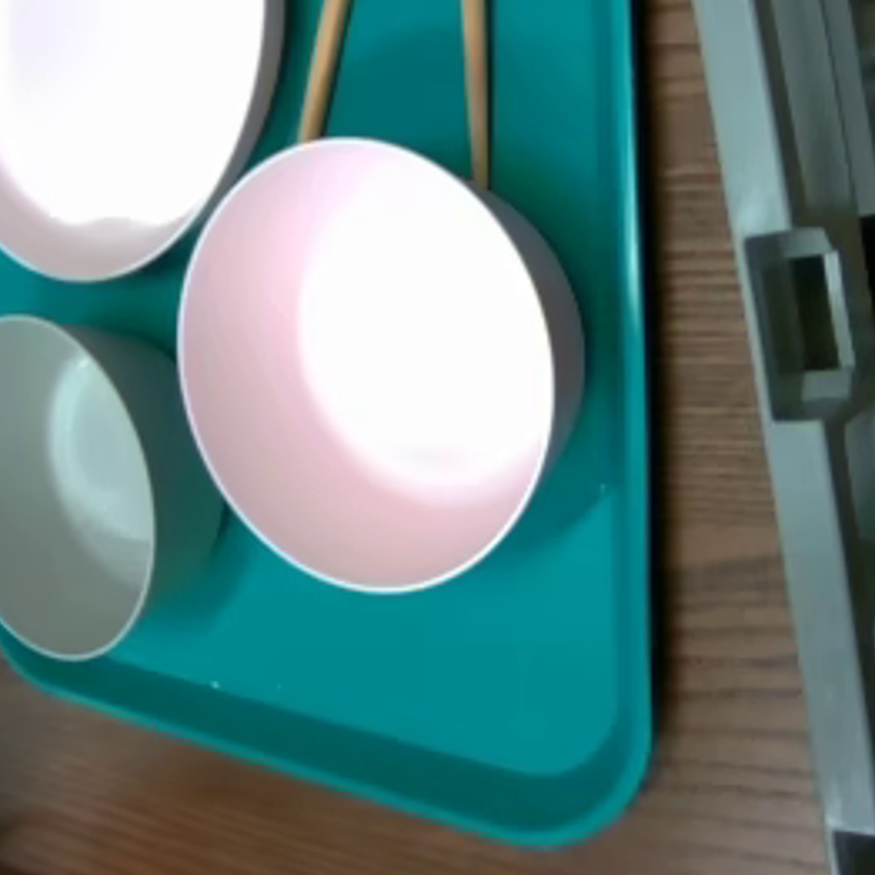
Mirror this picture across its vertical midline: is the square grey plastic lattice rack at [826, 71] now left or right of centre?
left

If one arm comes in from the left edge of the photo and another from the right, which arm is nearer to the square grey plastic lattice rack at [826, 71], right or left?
right

